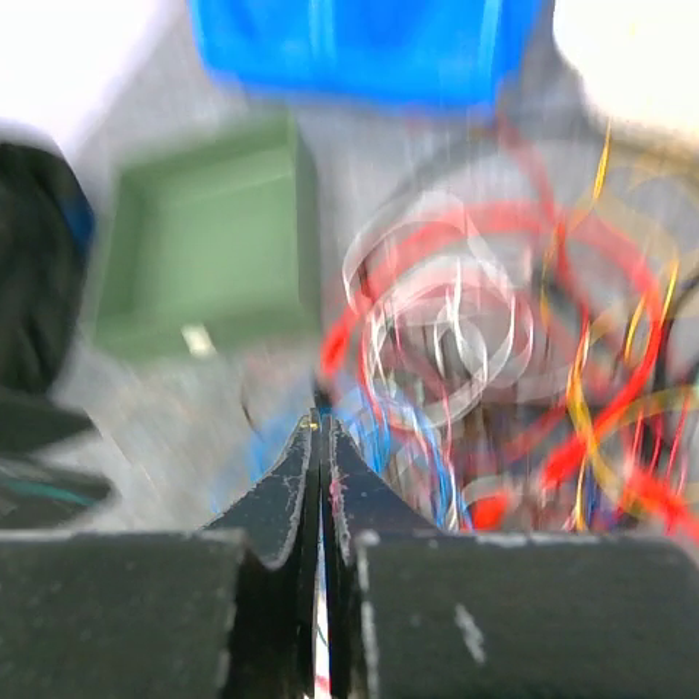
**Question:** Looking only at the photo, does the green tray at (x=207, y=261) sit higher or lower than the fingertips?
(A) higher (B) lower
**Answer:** A

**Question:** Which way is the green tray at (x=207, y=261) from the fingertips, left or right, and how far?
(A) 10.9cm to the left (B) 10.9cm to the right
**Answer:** A

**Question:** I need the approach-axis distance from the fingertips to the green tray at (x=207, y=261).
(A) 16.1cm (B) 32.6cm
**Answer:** B

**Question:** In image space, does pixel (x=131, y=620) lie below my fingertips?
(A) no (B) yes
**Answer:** B

